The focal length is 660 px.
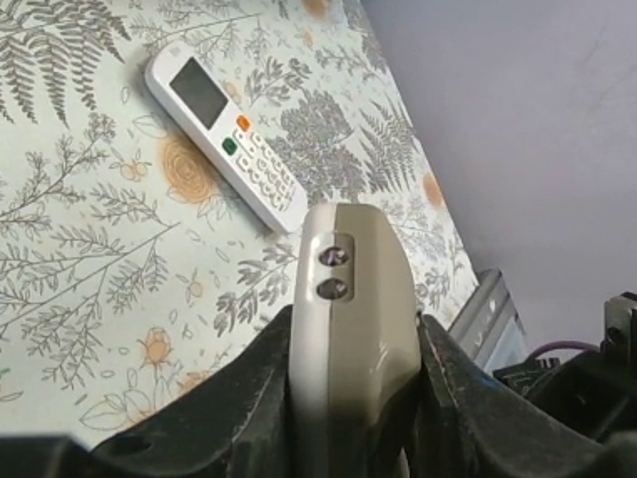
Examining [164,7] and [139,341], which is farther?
[164,7]

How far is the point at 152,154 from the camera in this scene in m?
0.40

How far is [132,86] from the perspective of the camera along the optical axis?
39.7 cm

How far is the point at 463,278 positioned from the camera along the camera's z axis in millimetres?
723

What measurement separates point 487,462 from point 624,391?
5.04 inches

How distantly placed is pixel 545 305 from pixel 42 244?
2.046ft

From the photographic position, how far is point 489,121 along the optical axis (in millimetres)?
740

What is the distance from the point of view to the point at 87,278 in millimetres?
334

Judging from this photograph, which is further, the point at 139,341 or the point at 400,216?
the point at 400,216

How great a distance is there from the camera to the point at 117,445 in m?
0.08

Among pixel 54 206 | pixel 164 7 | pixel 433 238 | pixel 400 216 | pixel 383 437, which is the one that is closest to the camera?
pixel 383 437

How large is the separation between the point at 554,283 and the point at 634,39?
28.9 centimetres

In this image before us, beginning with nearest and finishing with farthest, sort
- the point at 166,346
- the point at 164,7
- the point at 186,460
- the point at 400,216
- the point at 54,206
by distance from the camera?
1. the point at 186,460
2. the point at 54,206
3. the point at 166,346
4. the point at 164,7
5. the point at 400,216

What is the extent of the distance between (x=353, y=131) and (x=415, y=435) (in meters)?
0.50

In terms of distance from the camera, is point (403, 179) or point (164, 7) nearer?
point (164, 7)

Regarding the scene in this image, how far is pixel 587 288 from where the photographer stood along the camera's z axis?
2.465 feet

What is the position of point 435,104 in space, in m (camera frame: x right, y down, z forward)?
(0.138, -0.158, 0.762)

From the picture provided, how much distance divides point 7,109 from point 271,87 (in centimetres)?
23.1

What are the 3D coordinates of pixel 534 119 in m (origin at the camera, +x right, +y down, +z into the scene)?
(0.241, -0.133, 0.715)

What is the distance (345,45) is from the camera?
647 mm

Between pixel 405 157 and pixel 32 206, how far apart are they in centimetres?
43.4

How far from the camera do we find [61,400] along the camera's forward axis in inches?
11.93

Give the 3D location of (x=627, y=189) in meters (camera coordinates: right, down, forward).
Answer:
(0.338, -0.054, 0.692)
